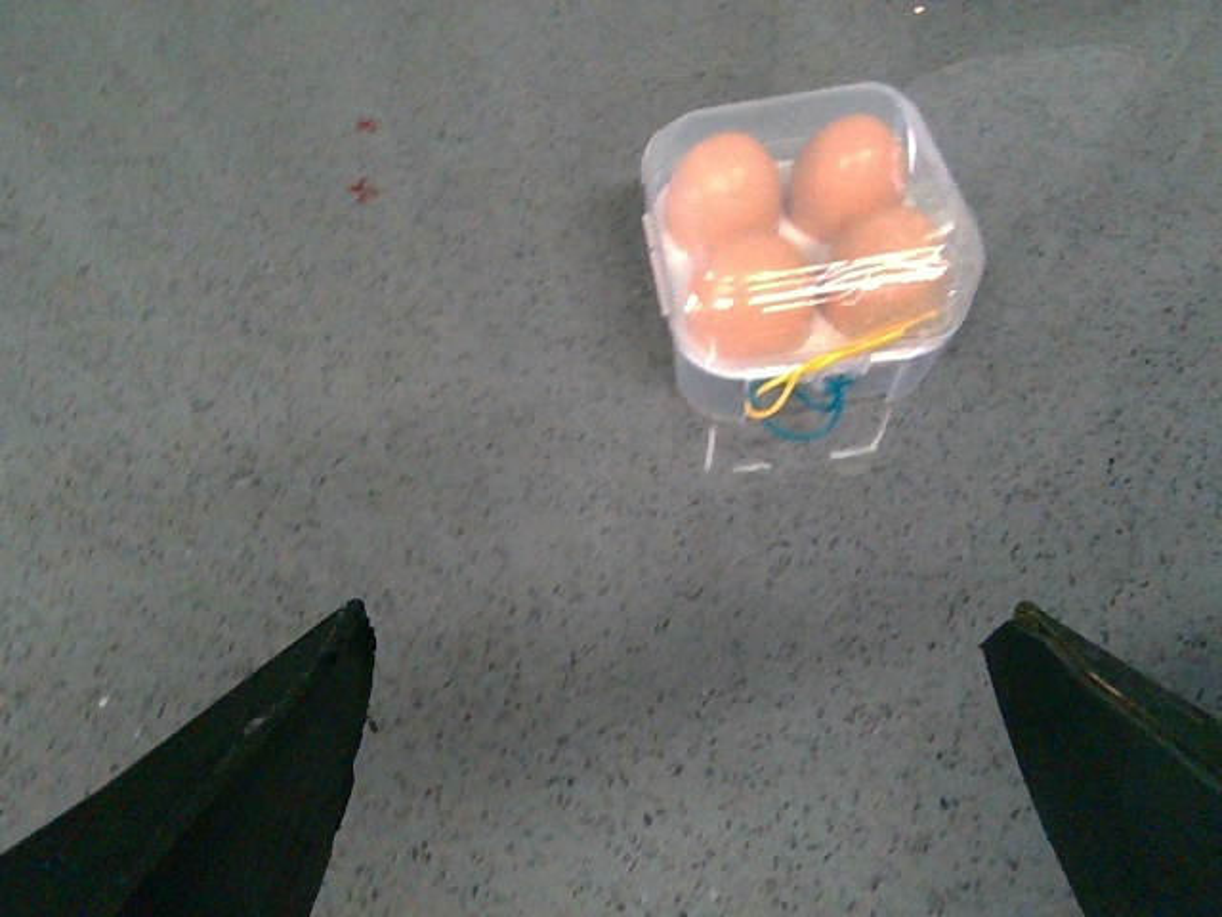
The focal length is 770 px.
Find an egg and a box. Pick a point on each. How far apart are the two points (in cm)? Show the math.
Egg: at (850, 170), depth: about 25.6 cm
Box: at (846, 329), depth: about 24.3 cm
Offset in the image plane: about 5.6 cm
Depth offset = 25.6 - 24.3 = 1.3 cm
Straight-line distance = sqrt(offset in the image plane^2 + depth offset^2) = sqrt(5.6^2 + 1.3^2) = 5.7 cm
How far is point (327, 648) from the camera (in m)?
0.086
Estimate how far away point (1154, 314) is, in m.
0.289
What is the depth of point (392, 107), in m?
0.373
